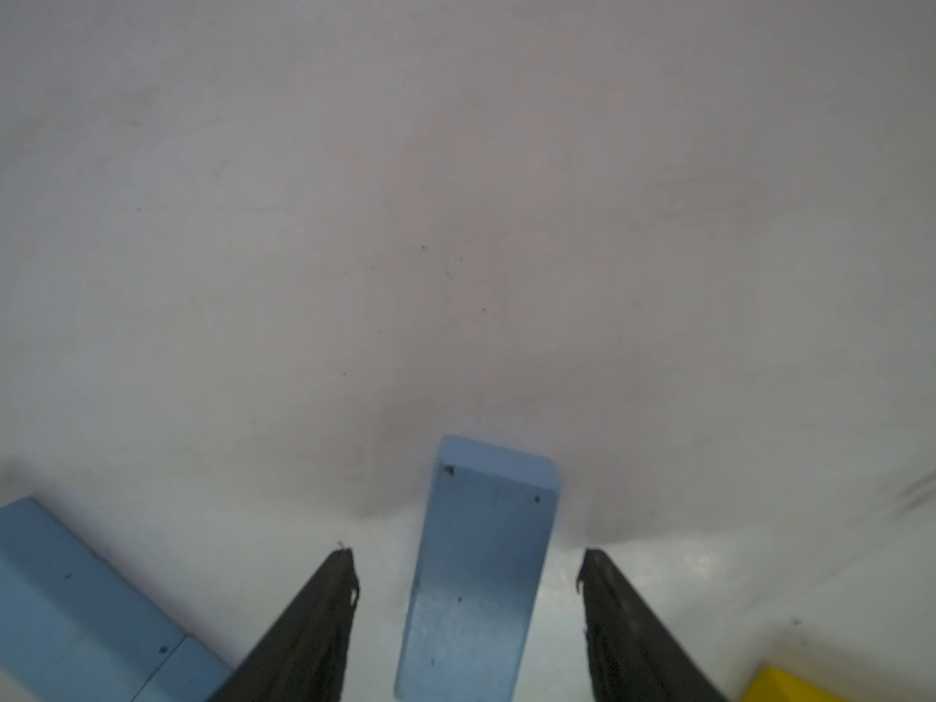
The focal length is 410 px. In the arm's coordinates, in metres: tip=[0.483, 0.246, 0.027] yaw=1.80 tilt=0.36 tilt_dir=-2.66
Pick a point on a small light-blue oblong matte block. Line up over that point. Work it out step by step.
Small light-blue oblong matte block: pixel (482, 564)
Spot straight below the gripper: (467, 579)
Offset right in the picture ≈ 0.004 m
Offset up in the picture ≈ 0.005 m
Picture right, in the arm's axes = (cos(yaw), sin(yaw)) = (cos(1.80), sin(1.80)) = (-0.227, 0.974)
Picture up, in the arm's axes = (-sin(yaw), cos(yaw)) = (-0.974, -0.227)
Move = offset right × picture right + offset up × picture up = 0.004 × (-0.227, 0.974) + 0.005 × (-0.974, -0.227) = (-0.006, 0.003) m
Target = tip + move = (0.483, 0.246) + (-0.006, 0.003) = (0.477, 0.249) m
Length of the move = √((-0.006)² + 0.003²) = 0.007 m
Lined up already (within 0.02 m)? 0.007 < 0.02, so yes
